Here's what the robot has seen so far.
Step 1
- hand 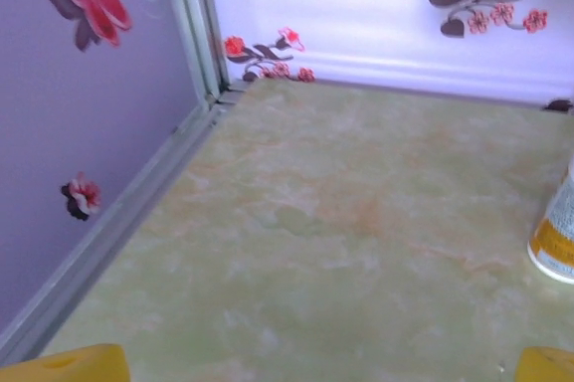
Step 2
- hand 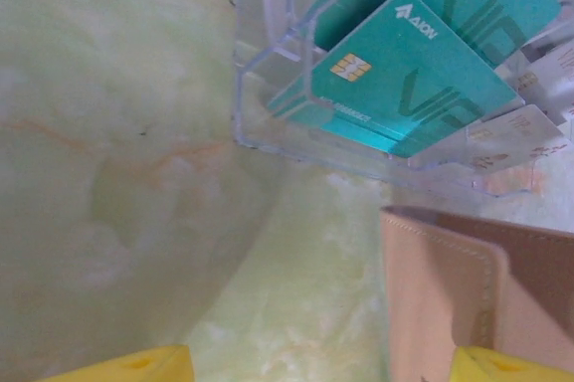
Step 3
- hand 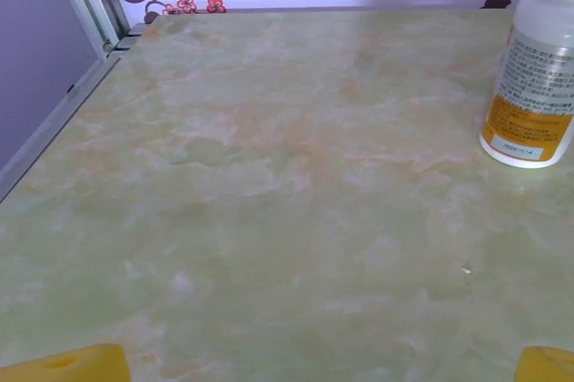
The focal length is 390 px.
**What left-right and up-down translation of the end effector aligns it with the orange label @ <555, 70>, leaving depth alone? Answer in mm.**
right 110, up 44

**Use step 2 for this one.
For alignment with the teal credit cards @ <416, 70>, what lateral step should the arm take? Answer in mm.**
right 29

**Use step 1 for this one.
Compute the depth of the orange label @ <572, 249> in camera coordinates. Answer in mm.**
244

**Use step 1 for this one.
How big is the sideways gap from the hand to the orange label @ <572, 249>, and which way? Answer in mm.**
right 157

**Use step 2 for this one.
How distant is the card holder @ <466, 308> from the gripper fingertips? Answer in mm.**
41

